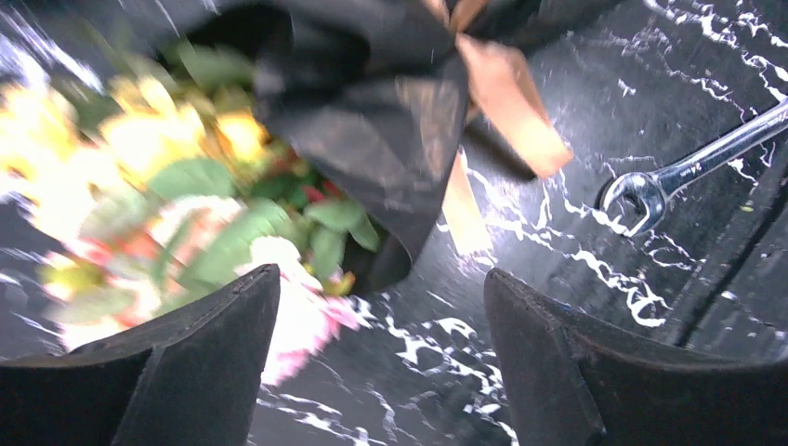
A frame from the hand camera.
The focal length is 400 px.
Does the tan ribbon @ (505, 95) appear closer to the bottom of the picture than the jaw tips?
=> no
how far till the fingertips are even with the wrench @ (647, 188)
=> 134 millimetres
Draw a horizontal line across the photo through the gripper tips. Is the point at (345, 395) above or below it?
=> below
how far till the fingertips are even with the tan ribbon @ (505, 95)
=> 137 millimetres
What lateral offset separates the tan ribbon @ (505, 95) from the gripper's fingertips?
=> 75 millimetres to the right
